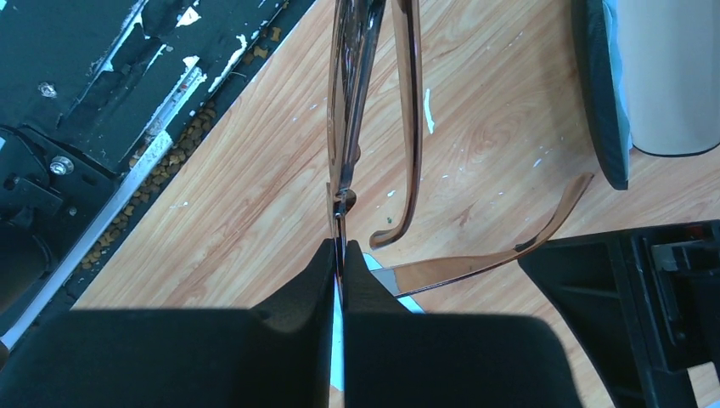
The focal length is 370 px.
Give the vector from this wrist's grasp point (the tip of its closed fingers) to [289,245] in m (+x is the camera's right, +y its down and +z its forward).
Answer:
(-0.052, 0.018, 0.167)

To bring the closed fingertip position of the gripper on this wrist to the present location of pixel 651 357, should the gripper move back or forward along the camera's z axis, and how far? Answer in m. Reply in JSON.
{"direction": "back", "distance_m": 0.021}

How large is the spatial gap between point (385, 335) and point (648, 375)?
14.9 centimetres

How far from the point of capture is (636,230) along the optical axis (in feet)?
0.437

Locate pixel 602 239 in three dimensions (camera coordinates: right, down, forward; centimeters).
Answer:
(9.8, 1.5, 14.5)

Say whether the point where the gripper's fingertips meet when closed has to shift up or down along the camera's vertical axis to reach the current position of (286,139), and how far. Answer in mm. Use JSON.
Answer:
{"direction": "up", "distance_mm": 66}

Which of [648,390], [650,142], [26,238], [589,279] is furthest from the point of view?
[650,142]

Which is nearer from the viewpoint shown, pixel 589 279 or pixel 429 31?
pixel 589 279

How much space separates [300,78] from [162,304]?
237mm

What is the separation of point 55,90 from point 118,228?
10.9 centimetres

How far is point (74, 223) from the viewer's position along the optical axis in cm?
28.2

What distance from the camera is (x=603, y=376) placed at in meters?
0.153

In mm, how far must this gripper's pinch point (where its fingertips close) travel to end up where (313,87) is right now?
152

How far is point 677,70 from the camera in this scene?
0.835ft

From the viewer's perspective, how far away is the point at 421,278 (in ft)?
1.138

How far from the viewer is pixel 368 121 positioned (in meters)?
0.275

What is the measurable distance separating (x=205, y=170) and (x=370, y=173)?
0.128m

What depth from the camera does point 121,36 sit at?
231 millimetres

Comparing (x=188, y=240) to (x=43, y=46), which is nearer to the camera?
(x=43, y=46)

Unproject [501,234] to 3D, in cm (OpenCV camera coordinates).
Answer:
(13.2, 2.9, 33.3)

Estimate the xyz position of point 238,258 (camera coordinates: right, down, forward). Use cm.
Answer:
(-10.3, 4.9, 31.6)

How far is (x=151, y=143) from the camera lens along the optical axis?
0.266 meters

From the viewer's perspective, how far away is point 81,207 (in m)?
0.277

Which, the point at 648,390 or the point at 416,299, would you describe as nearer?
the point at 648,390

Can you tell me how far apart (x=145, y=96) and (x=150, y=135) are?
0.028 metres

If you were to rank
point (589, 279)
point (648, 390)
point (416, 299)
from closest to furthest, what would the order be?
point (648, 390), point (589, 279), point (416, 299)

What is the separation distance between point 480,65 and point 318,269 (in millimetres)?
219
